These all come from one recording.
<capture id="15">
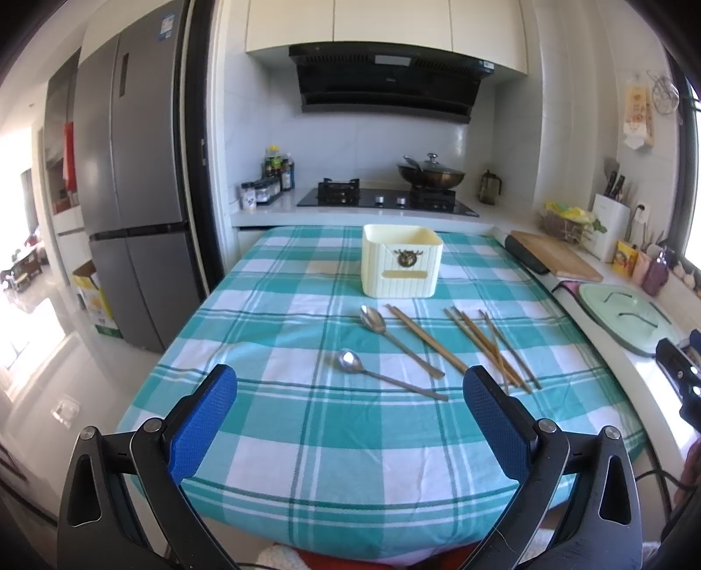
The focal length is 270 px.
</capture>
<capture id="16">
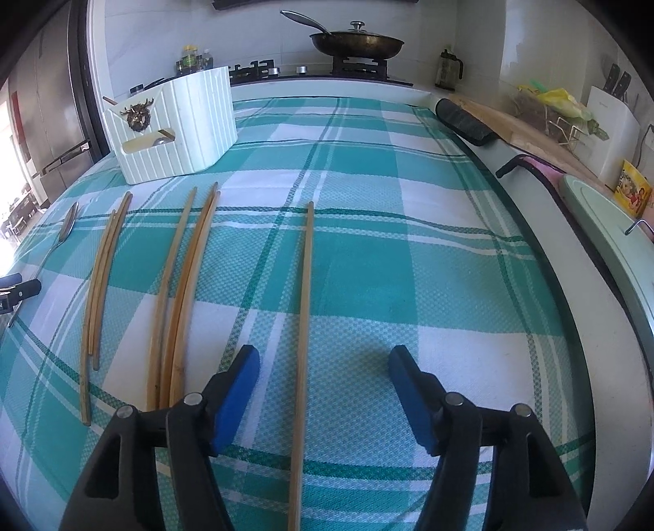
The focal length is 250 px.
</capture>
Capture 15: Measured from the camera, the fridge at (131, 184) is 829 millimeters away.
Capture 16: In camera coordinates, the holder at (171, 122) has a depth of 200 millimeters.
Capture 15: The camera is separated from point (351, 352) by 403 millimeters.
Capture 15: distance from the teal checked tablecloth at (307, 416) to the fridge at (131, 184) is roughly 1195 millimeters
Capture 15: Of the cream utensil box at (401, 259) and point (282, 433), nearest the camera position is point (282, 433).
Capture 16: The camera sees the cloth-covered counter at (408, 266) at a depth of 158 millimeters.
